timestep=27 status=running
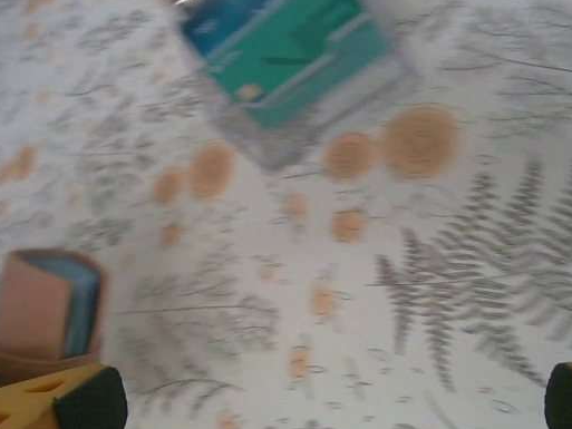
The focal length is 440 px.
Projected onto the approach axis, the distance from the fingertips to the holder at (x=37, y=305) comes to 4.0 inches.
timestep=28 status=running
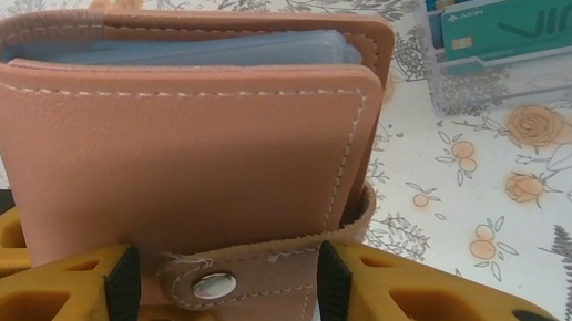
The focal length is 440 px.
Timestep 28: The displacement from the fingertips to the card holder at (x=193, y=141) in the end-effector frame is 0.2 inches to the left, 1.4 inches up and 0.2 inches back.
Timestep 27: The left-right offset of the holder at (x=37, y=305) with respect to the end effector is 5.6 inches to the left.
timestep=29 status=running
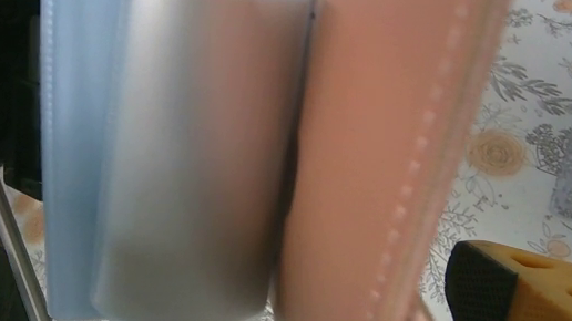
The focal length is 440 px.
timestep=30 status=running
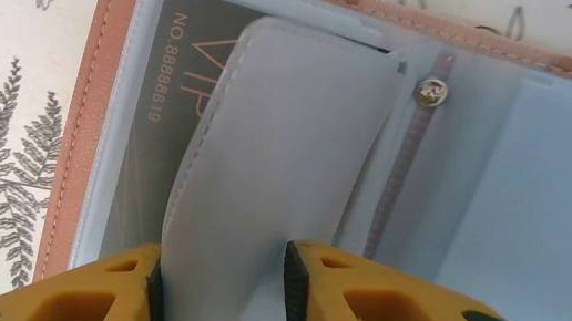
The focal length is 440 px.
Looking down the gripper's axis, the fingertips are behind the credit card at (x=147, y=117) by 0.8 inches.
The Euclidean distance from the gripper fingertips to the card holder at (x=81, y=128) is 2.0 inches.
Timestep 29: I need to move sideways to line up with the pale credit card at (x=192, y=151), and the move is 0.3 inches to the left.
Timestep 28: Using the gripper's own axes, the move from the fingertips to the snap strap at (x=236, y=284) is 0.1 inches to the right, 0.3 inches down and 0.1 inches forward.
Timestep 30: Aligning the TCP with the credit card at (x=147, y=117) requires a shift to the left.
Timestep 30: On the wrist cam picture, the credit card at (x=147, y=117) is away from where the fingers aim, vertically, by 1.0 inches up.
